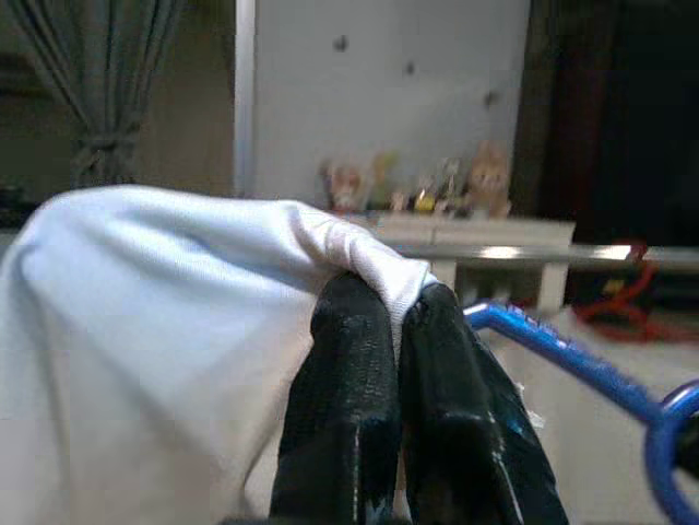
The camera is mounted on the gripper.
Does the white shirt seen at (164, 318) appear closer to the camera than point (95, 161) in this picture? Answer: yes
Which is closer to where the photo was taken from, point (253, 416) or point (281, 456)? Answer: point (281, 456)
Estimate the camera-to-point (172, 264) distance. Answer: 12.0 cm
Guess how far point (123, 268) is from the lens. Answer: 12.7 cm
